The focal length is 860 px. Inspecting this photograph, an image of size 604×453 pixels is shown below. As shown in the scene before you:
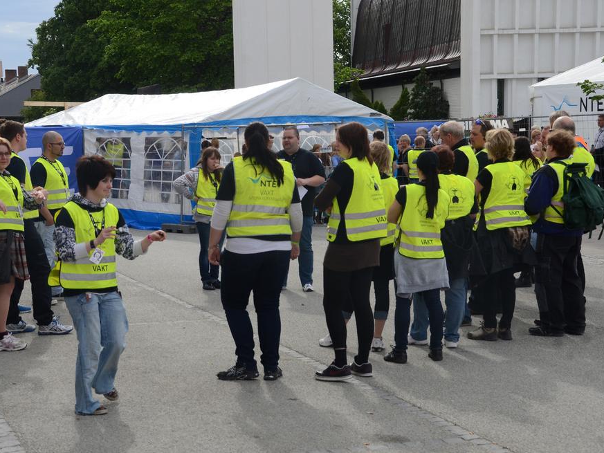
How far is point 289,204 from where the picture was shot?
6144mm

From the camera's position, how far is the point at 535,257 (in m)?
7.68

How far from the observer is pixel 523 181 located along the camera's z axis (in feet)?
25.1

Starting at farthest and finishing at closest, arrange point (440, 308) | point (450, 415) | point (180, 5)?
point (180, 5) → point (440, 308) → point (450, 415)

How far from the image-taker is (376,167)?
643 centimetres

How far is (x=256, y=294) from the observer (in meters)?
6.18

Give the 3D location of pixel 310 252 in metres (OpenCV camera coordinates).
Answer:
(0.10, 0.31, 10.25)

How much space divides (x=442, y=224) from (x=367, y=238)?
83 centimetres

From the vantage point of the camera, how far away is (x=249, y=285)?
6.10 meters

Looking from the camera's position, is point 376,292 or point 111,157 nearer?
point 376,292

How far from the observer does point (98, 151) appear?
20147mm

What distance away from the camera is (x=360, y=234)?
6.21 m

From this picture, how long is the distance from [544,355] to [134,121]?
47.7ft

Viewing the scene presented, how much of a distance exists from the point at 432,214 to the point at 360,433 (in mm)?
2135

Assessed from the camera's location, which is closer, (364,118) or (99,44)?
(364,118)

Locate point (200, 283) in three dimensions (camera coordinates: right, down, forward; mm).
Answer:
(-1288, 732, 10915)

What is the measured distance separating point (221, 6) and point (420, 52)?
14.4 meters

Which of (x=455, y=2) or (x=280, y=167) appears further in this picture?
(x=455, y=2)

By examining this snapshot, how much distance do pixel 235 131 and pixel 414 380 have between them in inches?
496

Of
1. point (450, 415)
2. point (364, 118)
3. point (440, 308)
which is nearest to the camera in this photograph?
point (450, 415)

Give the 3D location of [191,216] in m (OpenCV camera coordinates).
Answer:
(-2.32, -0.20, 17.97)

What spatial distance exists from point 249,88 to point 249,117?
1824mm

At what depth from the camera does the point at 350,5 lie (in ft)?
208
